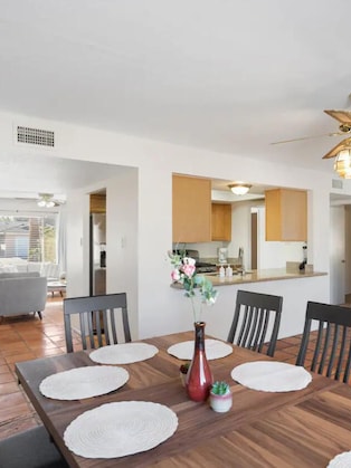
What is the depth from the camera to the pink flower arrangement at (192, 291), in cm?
147.0
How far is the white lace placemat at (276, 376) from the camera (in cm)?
163.0
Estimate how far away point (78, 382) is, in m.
1.560
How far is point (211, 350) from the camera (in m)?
2.002
